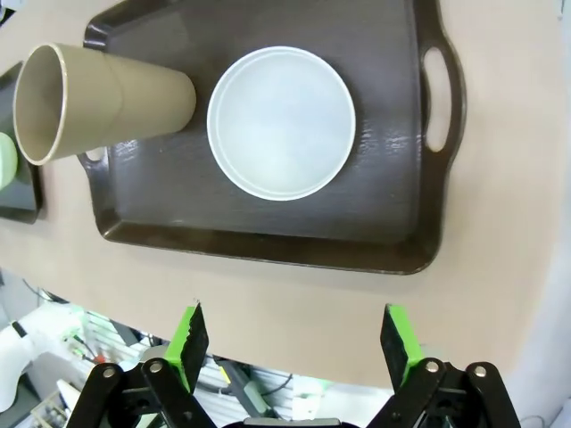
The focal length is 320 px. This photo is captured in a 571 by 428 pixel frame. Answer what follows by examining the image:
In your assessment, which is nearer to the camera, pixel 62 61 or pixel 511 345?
pixel 62 61

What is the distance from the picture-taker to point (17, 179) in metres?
0.462

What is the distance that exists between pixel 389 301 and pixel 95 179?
14.45 inches

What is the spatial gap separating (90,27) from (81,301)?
17.39 inches

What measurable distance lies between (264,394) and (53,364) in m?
3.373

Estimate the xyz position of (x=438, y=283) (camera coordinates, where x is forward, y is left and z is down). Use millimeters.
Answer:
(277, -142, 59)

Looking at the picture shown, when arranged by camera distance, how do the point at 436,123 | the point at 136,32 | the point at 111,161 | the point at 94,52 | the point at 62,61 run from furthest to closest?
the point at 111,161
the point at 136,32
the point at 436,123
the point at 94,52
the point at 62,61

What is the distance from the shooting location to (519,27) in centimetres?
18.8

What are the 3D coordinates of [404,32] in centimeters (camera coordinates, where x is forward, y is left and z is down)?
(22.1, -9.6, -15.4)

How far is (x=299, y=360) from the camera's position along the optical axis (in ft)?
1.160

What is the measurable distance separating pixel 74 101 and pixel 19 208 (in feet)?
1.708

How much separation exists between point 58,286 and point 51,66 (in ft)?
1.568

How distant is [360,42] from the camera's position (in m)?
0.235

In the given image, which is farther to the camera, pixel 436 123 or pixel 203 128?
pixel 203 128

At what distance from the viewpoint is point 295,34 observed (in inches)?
9.81

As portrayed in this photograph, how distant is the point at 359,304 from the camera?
12.18 inches

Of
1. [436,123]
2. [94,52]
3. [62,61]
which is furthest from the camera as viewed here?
[436,123]

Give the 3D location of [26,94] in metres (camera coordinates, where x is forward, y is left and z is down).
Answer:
(0.181, 0.205, -0.099)

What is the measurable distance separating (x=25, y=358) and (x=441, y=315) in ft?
2.928

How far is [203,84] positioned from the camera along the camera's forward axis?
291 millimetres

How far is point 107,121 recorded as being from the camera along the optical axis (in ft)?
0.639

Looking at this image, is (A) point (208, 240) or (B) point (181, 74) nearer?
(B) point (181, 74)

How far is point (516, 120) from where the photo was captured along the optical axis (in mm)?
215
